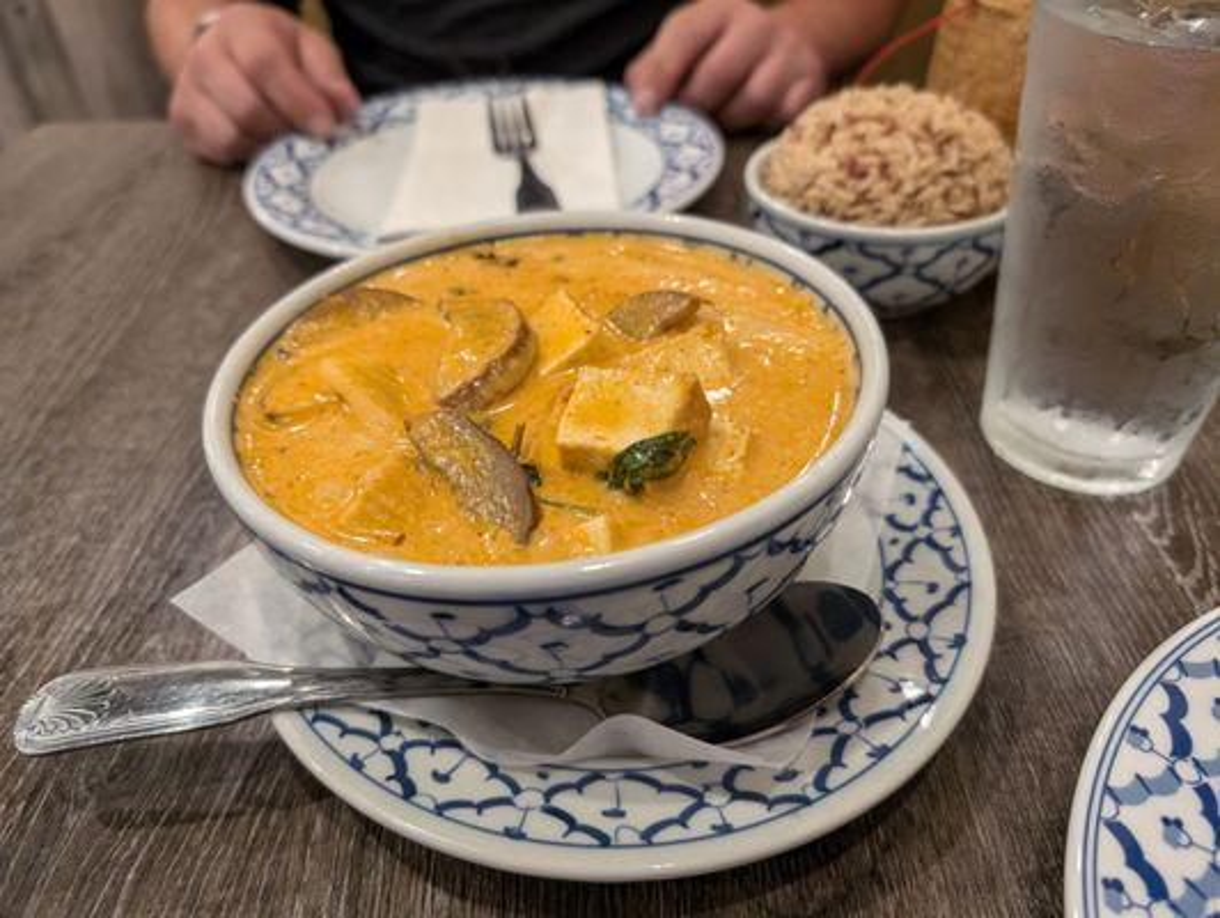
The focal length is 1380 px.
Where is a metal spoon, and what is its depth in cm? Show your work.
Pixel: (661, 694)
Edge pixels: (21, 714), (867, 659)
Span in the image = √((867 − 21)² + (714 − 659)²) = 848 px
Actual span ≈ 21.7 cm
Depth = focal length × actual span ÷ span in the image = 1380 × 21.7 ÷ 848 = 35.3 cm
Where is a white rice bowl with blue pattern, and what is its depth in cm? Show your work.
Pixel: (884, 249)
Edge pixels: (751, 212), (987, 276)
Span in the image = √((987 − 751)² + (276 − 212)²) = 245 px
Actual span ≈ 9.2 cm
Depth = focal length × actual span ÷ span in the image = 1380 × 9.2 ÷ 245 = 51.8 cm
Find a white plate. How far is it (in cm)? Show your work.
Pixel: (702, 792)
Edge pixels: (400, 834), (991, 634)
Span in the image = √((991 − 400)² + (834 − 634)²) = 624 px
Actual span ≈ 15.2 cm
Depth = focal length × actual span ÷ span in the image = 1380 × 15.2 ÷ 624 = 33.6 cm
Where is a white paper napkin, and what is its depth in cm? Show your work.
Pixel: (530, 724)
Edge pixels: (186, 613), (874, 593)
Span in the image = √((874 − 186)² + (613 − 593)²) = 688 px
Actual span ≈ 18.9 cm
Depth = focal length × actual span ÷ span in the image = 1380 × 18.9 ÷ 688 = 37.9 cm
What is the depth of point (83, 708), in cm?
34.7
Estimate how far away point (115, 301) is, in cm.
58.7
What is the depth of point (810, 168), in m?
0.546
